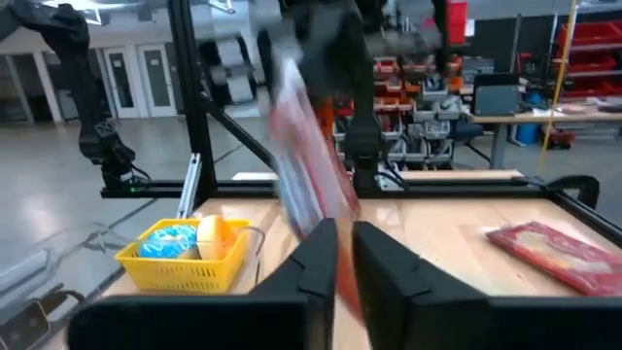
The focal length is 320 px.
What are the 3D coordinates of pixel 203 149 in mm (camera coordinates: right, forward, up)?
(-238, 684, 58)

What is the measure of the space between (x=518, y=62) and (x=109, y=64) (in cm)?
558.4

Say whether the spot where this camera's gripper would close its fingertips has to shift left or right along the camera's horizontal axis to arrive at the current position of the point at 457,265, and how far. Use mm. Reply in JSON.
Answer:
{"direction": "right", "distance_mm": 190}

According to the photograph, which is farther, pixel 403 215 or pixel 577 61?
pixel 577 61

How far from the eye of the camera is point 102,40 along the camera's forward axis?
4435 millimetres

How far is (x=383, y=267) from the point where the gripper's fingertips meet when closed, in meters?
0.038

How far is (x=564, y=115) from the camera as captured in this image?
1.913m

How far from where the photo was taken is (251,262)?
468 mm

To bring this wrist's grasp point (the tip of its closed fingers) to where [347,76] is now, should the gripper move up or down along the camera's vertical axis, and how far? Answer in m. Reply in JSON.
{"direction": "up", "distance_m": 0.086}

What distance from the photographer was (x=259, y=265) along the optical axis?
46.0 centimetres

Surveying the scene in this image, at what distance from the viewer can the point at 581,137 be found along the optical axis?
3745 millimetres

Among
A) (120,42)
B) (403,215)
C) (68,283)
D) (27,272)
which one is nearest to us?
(27,272)

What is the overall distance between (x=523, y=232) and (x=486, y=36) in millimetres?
4330

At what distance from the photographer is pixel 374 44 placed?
0.721ft

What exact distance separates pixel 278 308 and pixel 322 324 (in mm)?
21

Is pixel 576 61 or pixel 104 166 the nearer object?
pixel 104 166

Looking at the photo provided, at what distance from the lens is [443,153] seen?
7.213 feet

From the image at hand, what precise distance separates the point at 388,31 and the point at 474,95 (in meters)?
2.074

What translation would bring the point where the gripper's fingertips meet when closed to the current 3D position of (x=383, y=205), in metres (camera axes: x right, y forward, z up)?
(0.133, 0.528, -0.042)

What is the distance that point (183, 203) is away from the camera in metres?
0.637

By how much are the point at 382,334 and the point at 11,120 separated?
6.169m

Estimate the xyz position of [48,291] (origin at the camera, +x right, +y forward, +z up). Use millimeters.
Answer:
(-301, 353, -131)

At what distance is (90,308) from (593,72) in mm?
4640

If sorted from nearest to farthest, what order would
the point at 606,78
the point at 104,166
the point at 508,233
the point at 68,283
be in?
the point at 68,283
the point at 508,233
the point at 104,166
the point at 606,78

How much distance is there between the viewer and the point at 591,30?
341.8cm

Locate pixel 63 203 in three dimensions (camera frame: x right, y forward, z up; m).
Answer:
(-2.339, 2.915, -0.261)

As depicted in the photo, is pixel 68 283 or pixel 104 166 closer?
pixel 68 283
